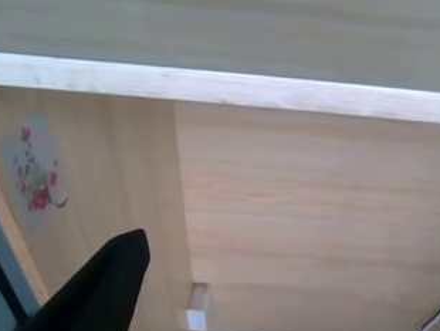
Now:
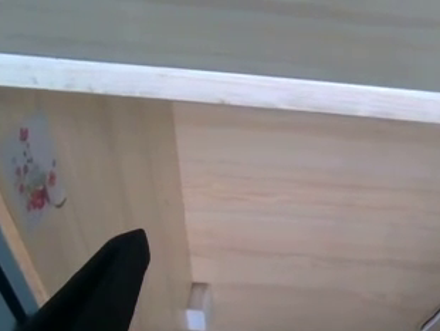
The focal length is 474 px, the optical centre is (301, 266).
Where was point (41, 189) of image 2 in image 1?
[43, 189]
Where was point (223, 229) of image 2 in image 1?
[223, 229]
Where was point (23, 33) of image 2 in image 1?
[26, 33]
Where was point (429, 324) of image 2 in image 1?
[429, 325]
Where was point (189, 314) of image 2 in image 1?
[189, 314]
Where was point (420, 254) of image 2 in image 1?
[421, 255]
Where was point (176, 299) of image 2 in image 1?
[176, 299]
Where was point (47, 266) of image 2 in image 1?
[48, 266]
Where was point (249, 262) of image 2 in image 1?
[249, 262]
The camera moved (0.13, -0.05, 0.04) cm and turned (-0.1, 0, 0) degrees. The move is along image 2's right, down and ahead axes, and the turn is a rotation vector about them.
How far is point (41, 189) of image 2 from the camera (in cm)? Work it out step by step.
In image 1: (43, 189)
Lens distortion: small
Corrected for the turn = (43, 189) rotated by (0.1, 0, 0) degrees = (43, 188)
Disparity in x = 43 - 41 = 2 px, too small to triangulate
Estimated depth ~ 38.0 cm
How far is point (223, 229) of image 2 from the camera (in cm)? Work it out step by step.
In image 1: (223, 229)
Lens distortion: small
Corrected for the turn = (223, 229) rotated by (0.1, 0, 0) degrees = (223, 228)
Disparity in y = 228 - 229 = -1 px, too small to triangulate
Estimated depth ~ 95.0 cm
